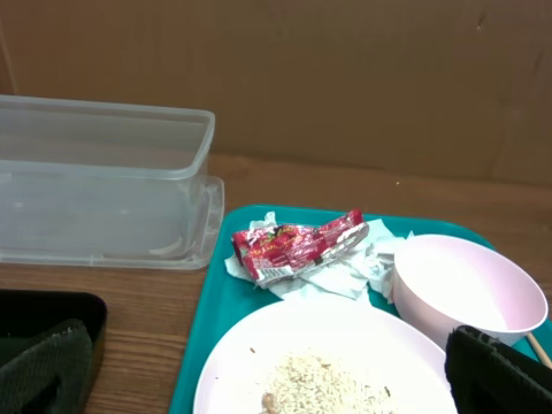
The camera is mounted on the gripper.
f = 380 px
lateral correction for the teal tray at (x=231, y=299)	left
tool tip to the plate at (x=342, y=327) (m)	0.227
